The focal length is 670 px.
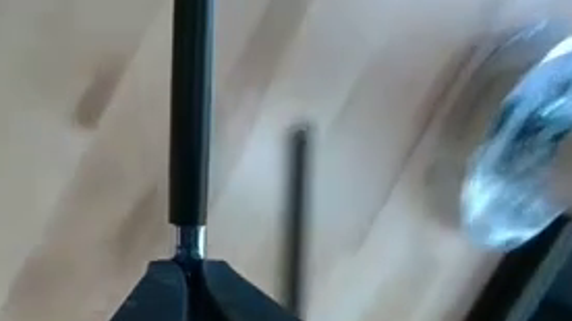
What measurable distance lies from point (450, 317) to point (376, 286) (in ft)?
0.276

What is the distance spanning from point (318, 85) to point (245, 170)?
0.038 metres

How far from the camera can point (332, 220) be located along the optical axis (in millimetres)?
271

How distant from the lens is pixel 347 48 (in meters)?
0.238

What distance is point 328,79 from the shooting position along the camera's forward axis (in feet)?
0.779

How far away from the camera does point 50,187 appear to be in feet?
0.566

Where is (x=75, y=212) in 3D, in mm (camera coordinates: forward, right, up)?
(181, -58, -14)

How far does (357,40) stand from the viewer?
0.241m

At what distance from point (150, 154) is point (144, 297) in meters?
0.111

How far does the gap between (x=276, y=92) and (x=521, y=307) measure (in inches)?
9.28

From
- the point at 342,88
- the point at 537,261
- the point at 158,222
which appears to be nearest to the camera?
the point at 158,222

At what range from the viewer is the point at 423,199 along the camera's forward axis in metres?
0.313

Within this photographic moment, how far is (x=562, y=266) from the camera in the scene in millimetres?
425

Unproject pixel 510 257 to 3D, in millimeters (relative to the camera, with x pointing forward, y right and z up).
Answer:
(392, 116, -52)

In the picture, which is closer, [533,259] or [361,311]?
[361,311]

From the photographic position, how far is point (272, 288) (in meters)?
0.260

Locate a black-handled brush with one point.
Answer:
(191,42)
